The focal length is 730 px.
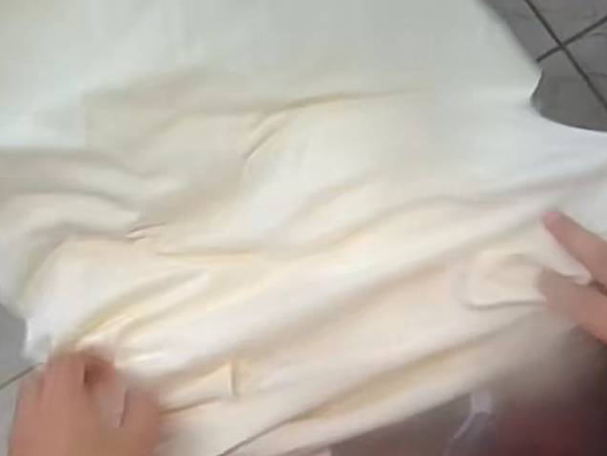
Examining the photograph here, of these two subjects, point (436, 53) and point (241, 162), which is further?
point (241, 162)

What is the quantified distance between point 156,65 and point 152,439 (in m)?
0.258

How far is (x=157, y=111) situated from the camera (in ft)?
1.857

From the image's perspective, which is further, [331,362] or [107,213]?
[107,213]

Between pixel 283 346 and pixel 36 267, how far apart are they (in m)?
0.216

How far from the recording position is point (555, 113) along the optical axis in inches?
42.06

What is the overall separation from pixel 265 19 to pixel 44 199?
215mm

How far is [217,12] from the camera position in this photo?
21.62 inches

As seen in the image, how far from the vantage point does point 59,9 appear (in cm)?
56.1

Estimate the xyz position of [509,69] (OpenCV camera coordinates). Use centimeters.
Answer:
(15.2, -11.7, 51.5)

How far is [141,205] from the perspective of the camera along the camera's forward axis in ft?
1.900

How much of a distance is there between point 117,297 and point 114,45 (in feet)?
0.615

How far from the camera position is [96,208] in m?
0.584

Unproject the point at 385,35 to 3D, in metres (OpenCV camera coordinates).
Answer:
(0.060, -0.142, 0.522)

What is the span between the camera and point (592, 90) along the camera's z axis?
3.429 feet

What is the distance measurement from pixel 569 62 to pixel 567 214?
0.698 m

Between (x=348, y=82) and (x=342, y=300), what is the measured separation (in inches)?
6.22

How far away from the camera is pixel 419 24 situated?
513 mm

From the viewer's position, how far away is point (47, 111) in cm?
57.1

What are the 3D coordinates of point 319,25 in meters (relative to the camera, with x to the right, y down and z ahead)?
(0.012, -0.152, 0.535)

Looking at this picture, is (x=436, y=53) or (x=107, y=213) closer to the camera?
(x=436, y=53)
